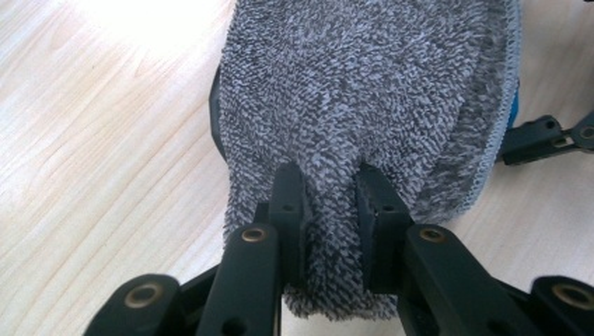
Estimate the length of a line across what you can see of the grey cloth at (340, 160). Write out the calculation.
Real size ~ 10.6 cm
Opposite edges: (226, 160), (493, 160)
Apparent size = 493 - 226 = 267 px
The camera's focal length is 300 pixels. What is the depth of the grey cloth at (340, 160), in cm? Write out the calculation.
Depth = focal length * real size / apparent size = 300 * 10.6 / 267 = 11.9 cm
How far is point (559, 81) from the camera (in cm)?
16.4
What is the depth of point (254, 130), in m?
0.130
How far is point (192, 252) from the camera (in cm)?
15.9
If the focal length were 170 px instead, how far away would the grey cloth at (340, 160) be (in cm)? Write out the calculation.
Depth = focal length * real size / apparent size = 170 * 10.6 / 267 = 6.7 cm
